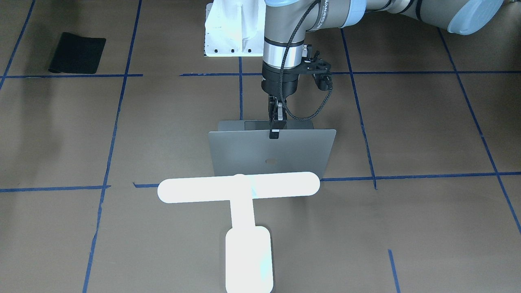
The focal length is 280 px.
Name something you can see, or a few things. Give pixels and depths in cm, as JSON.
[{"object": "black mouse pad", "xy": [74, 53], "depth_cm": 99.8}, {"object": "white desk lamp", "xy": [248, 265], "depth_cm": 42.5}]
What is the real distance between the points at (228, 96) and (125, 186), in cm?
42.7
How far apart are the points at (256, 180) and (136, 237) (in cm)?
46.8
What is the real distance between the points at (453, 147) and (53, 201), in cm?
122.6
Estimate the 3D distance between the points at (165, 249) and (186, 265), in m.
0.072
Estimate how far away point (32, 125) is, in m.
0.880
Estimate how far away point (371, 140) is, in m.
0.917
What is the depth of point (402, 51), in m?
1.075
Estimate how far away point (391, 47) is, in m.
1.078
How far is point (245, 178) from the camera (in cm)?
47.3
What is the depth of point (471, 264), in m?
0.771
